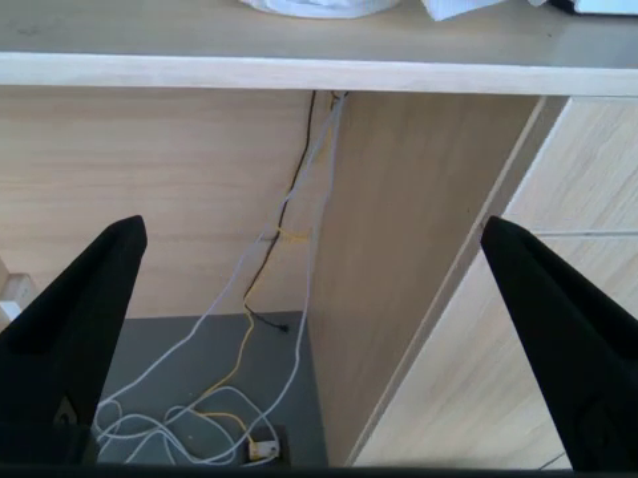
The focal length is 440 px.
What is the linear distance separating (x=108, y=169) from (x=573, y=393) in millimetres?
920

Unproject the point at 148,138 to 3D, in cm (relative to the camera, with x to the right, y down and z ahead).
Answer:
(-33.4, -19.3, 82.5)

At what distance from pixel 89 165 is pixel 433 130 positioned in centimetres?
68.6

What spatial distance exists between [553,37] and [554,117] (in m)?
0.053

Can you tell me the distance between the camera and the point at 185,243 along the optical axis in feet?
3.396

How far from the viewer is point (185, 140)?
83.9 cm

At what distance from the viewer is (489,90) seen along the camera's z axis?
0.892 feet

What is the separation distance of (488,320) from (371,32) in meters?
0.353

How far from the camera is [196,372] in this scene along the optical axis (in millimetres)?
1141

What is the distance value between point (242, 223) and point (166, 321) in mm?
429

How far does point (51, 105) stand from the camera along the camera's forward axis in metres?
0.746

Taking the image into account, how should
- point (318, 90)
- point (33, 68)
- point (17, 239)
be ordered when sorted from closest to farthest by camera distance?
point (33, 68) → point (318, 90) → point (17, 239)

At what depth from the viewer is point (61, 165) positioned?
0.831 meters

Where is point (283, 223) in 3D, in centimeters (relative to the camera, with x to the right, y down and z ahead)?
(-8.7, -3.1, 102.6)

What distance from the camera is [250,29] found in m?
0.258

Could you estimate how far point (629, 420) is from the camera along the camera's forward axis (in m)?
0.080

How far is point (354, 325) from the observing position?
81.5 centimetres

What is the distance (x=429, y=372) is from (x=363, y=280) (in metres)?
0.211

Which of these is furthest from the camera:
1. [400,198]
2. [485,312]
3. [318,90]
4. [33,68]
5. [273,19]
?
[318,90]

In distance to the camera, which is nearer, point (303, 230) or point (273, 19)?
point (273, 19)

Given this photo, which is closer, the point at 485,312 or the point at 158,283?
the point at 485,312

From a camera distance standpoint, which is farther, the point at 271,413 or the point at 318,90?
the point at 271,413

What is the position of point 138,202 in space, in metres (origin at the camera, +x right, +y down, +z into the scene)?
(-0.398, -0.077, 0.927)
